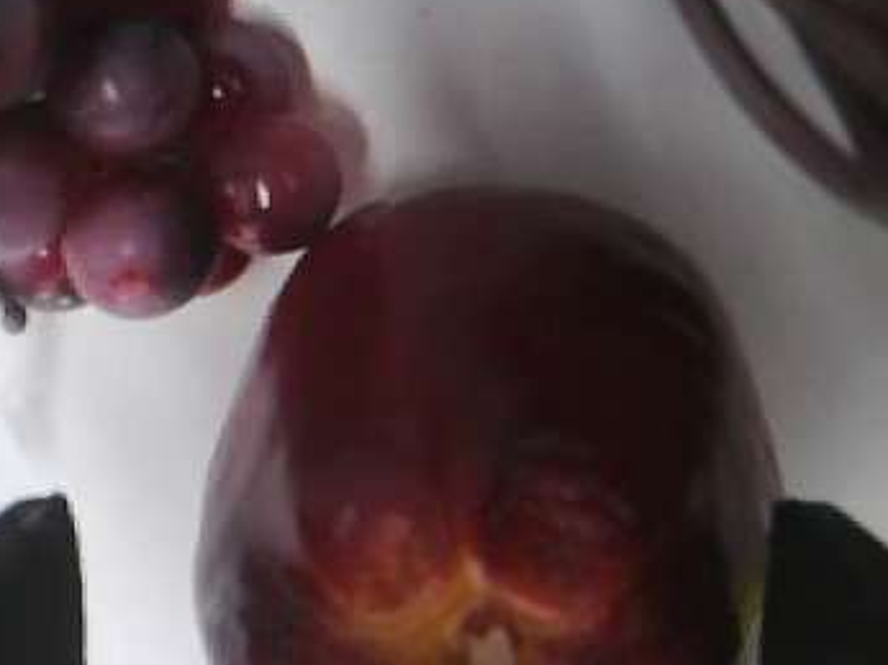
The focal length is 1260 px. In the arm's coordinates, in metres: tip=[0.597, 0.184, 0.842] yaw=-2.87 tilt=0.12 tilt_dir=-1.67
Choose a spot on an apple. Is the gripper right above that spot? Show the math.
Apple: pixel (486, 512)
Where the gripper would land: (426, 600)
Gap right in the image ≈ 0.005 m
Gap up in the image ≈ 0.013 m
Image right, in the arm's axes = (cos(yaw), sin(yaw)) = (cos(-2.87), sin(-2.87)) = (-0.963, -0.268)
Image up, in the arm's axes = (-sin(yaw), cos(yaw)) = (0.268, -0.963)
Move = gap right × image right + gap up × image up = 0.005 × (-0.963, -0.268) + 0.013 × (0.268, -0.963) = (-0.001, -0.014) m
New position = tip + move = (0.597, 0.184) + (-0.001, -0.014) = (0.596, 0.170) m
Distance to move = √((-0.001)² + (-0.014)²) = 0.014 m
Lined up (within 0.02 m)? 0.014 < 0.02, so yes
